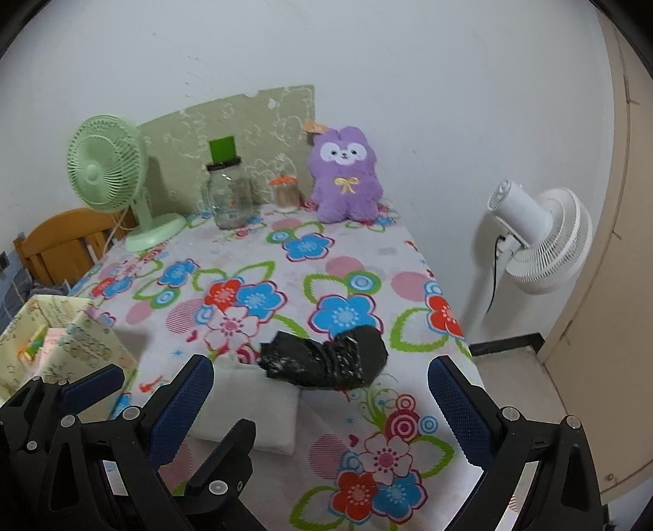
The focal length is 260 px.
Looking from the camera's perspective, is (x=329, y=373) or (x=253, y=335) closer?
(x=329, y=373)

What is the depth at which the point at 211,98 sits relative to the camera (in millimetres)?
478

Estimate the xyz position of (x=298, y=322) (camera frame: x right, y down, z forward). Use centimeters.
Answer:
(-3.1, 6.2, 27.8)

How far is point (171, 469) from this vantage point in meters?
0.13

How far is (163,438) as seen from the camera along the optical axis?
0.06 metres

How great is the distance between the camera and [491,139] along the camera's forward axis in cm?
52.0

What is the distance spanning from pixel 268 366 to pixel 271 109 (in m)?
0.54

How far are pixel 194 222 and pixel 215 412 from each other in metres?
0.52

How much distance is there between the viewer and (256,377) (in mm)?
191

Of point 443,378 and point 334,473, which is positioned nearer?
point 443,378

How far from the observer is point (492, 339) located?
0.94 metres

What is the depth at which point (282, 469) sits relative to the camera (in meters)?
0.14

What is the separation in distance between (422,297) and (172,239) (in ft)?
1.67

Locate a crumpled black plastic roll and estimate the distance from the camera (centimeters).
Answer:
(326, 362), 19.2 centimeters

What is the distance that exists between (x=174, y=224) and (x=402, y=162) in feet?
1.82

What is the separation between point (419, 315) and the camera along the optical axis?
0.906 ft

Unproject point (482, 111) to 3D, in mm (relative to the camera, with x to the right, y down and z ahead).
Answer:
(390, -394, 484)

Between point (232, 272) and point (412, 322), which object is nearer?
point (412, 322)
